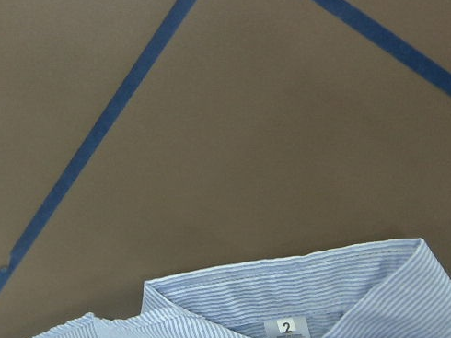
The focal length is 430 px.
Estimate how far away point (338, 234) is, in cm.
25.0
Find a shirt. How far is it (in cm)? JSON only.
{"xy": [377, 305], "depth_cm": 24.4}
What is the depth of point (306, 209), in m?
0.253
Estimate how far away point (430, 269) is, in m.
0.232
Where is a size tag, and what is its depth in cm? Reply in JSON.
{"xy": [291, 330], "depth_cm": 26.1}
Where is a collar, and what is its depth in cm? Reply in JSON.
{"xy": [396, 307], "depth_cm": 24.1}
